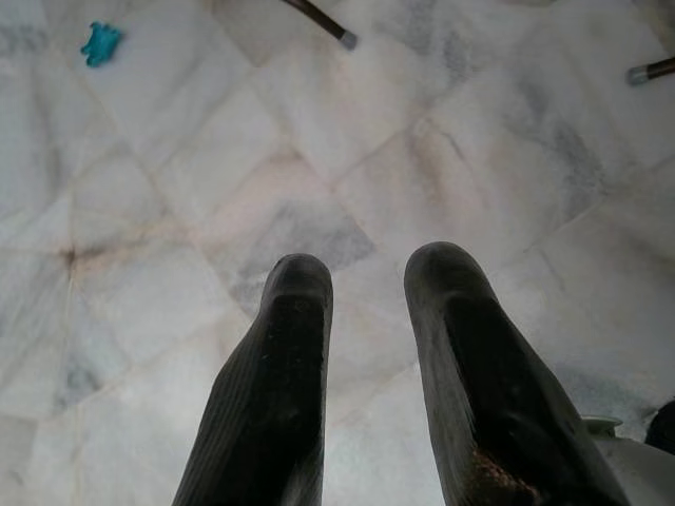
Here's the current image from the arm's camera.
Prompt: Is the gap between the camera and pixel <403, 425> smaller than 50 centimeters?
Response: no

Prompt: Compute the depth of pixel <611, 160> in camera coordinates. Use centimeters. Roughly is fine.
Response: approximately 64 centimeters

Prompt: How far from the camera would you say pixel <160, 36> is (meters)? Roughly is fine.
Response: approximately 0.86 meters

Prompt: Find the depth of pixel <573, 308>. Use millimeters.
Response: approximately 627 millimeters

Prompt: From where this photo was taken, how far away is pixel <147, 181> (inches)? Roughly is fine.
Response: approximately 32 inches

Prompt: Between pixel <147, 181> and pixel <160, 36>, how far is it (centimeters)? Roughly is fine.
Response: approximately 31 centimeters

